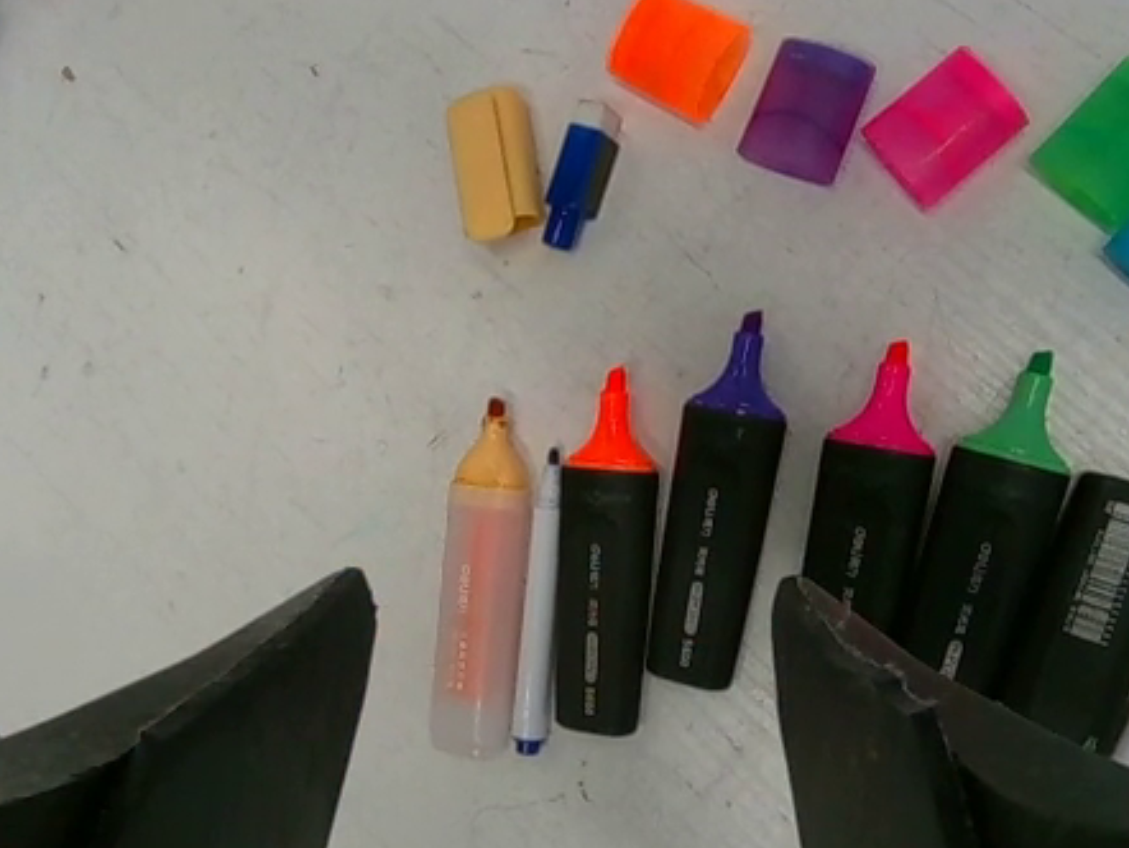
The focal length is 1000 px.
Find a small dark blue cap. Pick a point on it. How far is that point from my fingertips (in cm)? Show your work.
Where the fingertips would meet: at (568, 601), depth: about 14.9 cm
Small dark blue cap: at (581, 169), depth: about 27.3 cm
Forward = object depth - fingertip depth = 27.3 - 14.9 = 12.4 cm
Right of the fingertips: about -0.2 cm
Down from the fingertips: about -10.4 cm
Distance = sqrt(forward^2 + right^2 + down^2) = sqrt(12.4^2 + (-0.2)^2 + (-10.4)^2) = 16.2 cm
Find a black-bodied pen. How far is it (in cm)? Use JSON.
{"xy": [1097, 604], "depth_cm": 22.9}
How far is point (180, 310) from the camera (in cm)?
33.7
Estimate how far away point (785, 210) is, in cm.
26.6
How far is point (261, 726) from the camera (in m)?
0.105
